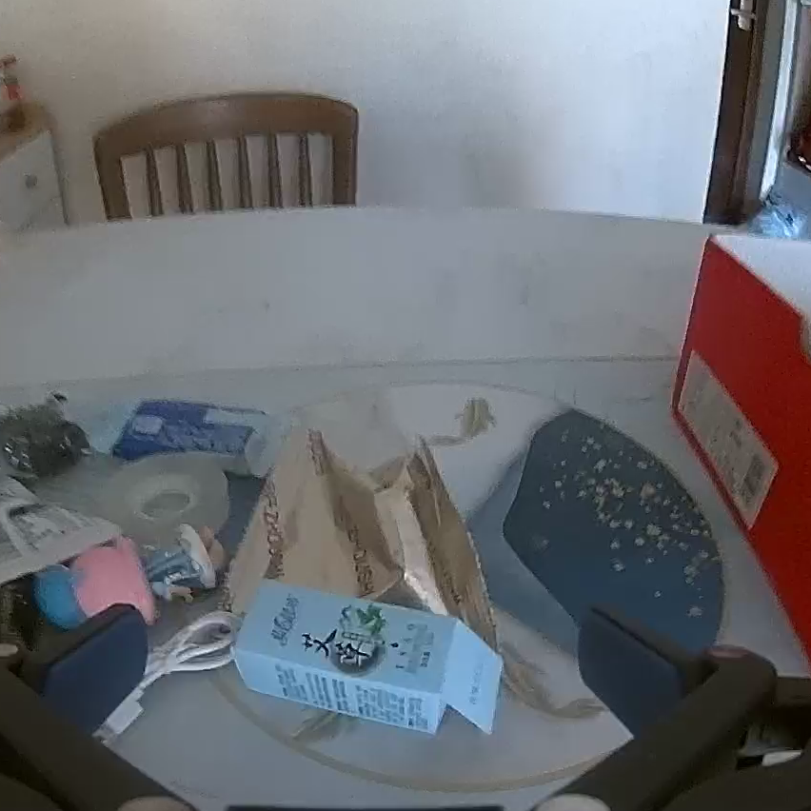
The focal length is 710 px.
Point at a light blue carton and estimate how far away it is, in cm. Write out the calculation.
Location: (331, 652)
Edge pixels: (238, 634), (498, 687)
Apparent size = √((498 − 238)² + (687 − 634)²) = 265 px
True size ≈ 8.7 cm
Distance = focal length × true size ÷ apparent size = 710 × 8.7 ÷ 265 = 23.3 cm
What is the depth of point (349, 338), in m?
0.440
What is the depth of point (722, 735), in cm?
6.8
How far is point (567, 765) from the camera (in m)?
0.211
